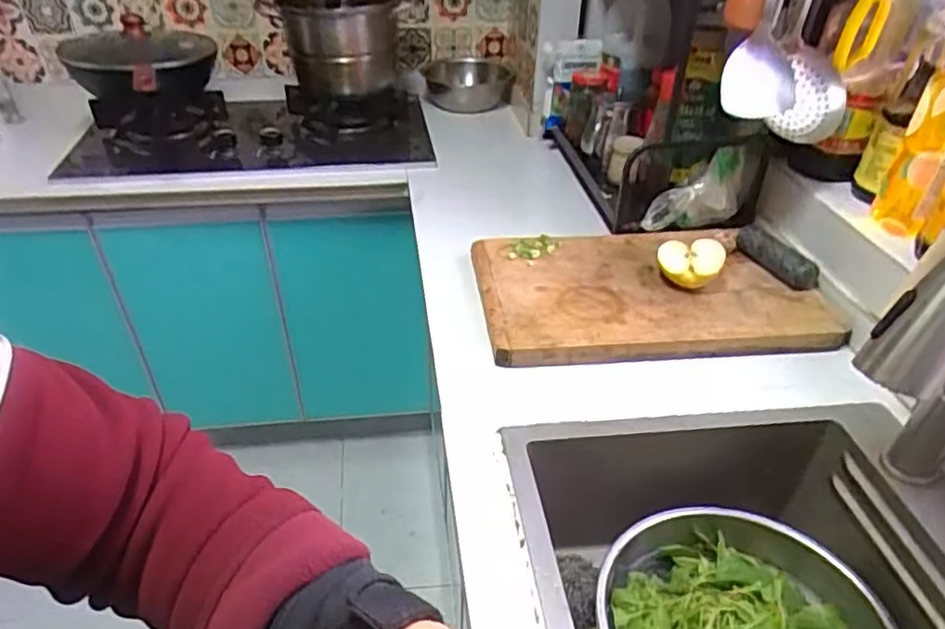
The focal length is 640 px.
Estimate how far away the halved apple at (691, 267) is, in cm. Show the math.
Endpoints: (656, 260), (725, 260)
Real span ≈ 9.7 cm
Span in pixels = 725 − 656 = 69 px
Distance = focal length × real span / span in pixels = 640 × 9.7 / 69 = 90.0 cm
